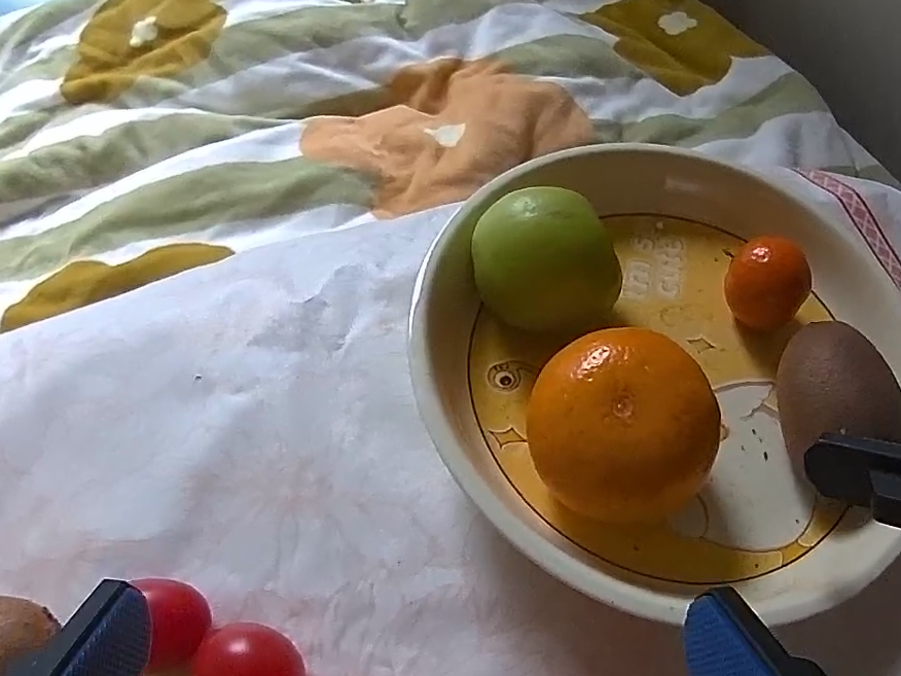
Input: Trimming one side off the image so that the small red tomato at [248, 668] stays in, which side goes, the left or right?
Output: right
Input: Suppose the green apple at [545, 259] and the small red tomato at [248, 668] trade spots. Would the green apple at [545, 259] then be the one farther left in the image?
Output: yes
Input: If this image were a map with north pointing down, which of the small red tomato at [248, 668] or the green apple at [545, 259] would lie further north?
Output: the small red tomato
